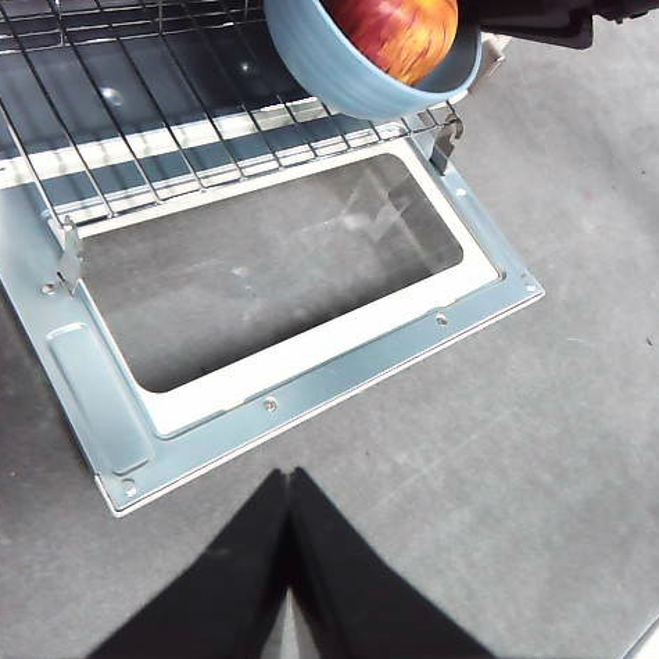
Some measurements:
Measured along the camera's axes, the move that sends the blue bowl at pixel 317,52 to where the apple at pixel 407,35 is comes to 4.5 centimeters to the right, 1.1 centimeters up and 0.7 centimeters forward.
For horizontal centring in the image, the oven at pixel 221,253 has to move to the right.
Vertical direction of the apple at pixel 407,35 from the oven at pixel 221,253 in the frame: up
